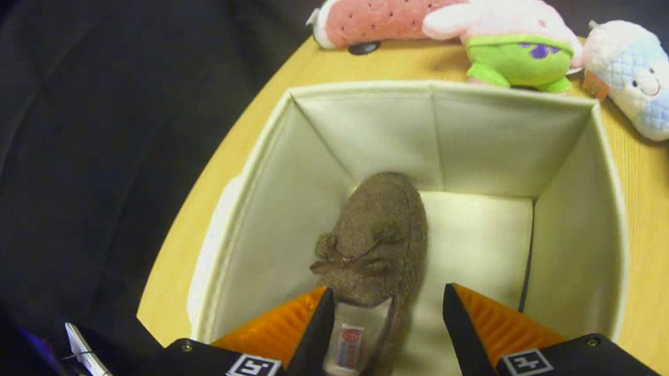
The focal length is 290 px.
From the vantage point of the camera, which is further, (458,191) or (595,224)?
(458,191)

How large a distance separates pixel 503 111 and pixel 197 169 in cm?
80.8

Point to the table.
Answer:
[665, 271]

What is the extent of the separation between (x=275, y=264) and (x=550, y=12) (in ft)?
1.315

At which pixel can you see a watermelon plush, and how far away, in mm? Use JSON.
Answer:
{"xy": [386, 10], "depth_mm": 334}

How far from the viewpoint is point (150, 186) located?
0.655 m

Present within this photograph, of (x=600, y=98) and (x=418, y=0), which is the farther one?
(x=418, y=0)

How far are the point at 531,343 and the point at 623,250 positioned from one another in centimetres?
5.8

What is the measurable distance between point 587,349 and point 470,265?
17.0 cm

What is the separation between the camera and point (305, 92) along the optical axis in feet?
0.549

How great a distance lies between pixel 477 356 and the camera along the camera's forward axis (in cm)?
7.5

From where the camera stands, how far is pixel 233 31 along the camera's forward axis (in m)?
0.696

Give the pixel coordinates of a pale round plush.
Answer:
(638, 80)

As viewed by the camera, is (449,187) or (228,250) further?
(449,187)

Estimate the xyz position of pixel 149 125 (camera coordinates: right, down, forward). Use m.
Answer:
(-0.475, -0.167, 0.605)

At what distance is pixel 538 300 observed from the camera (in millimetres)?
154

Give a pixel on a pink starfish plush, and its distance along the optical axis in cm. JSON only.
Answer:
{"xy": [515, 26], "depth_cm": 21.8}

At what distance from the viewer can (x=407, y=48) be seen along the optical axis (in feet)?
1.329

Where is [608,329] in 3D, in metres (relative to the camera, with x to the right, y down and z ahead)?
(0.102, 0.069, 0.061)

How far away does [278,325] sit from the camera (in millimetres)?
112

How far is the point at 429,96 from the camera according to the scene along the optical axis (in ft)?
0.463

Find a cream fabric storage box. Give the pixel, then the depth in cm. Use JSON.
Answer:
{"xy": [577, 200], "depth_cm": 12.2}
